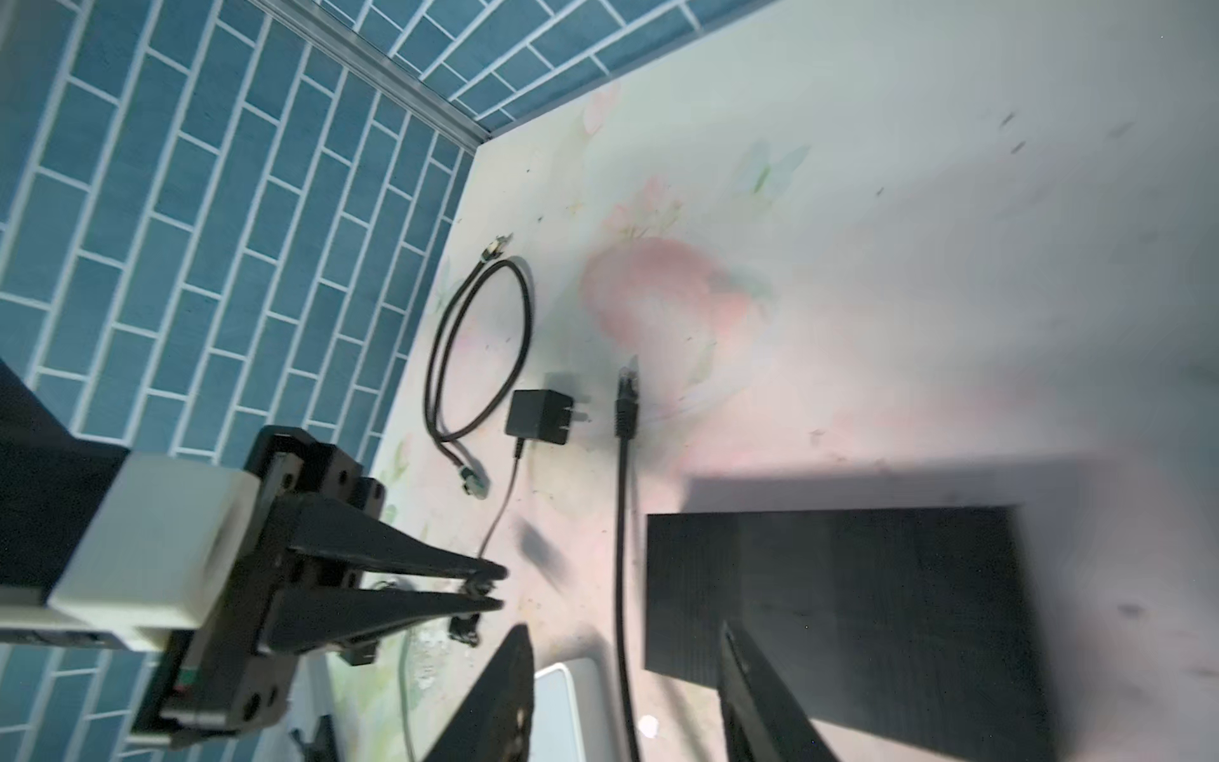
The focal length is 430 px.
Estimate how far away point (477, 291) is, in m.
0.510
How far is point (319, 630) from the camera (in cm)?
13.7
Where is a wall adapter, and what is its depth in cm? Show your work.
Position in the image: (539, 408)
Endpoints: (536, 439), (543, 389)
Size in pixels = √((543 − 536)² + (439 − 389)²) = 50 px
Real size ≈ 3.4 cm
Depth = focal length × real size ÷ size in pixels = 430 × 3.4 ÷ 50 = 29.2 cm
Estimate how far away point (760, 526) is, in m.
0.176
